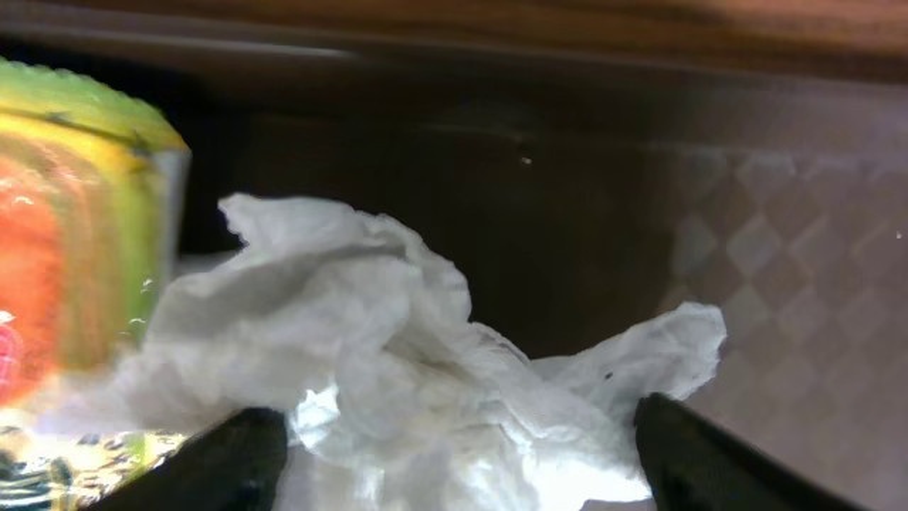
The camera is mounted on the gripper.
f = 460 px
1. The gripper must shift which way to line up with the white tissue, left or right? Reply in plain English.
To bring the tool in line with the white tissue, nudge it left.
